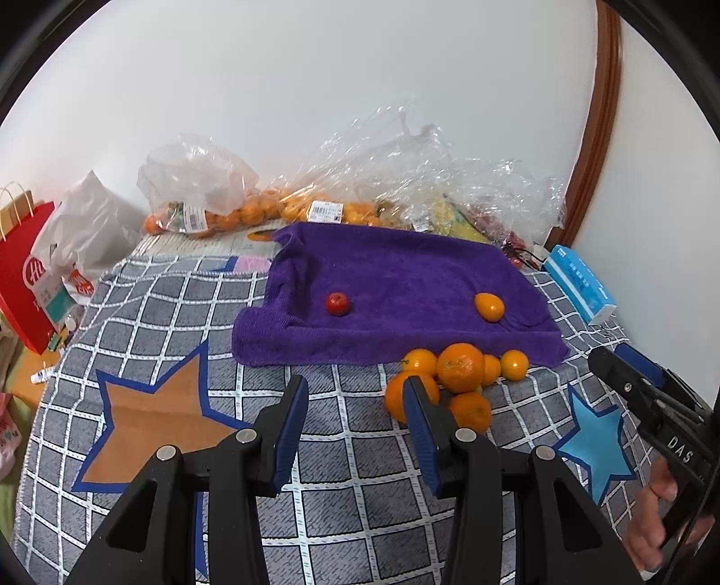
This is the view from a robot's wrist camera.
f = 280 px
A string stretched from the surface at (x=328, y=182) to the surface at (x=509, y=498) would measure 474 mm.
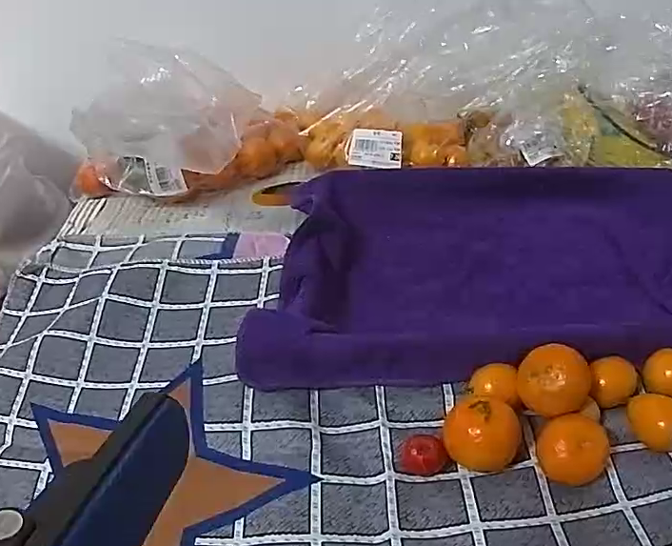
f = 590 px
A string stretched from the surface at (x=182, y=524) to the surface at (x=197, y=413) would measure 78 mm.
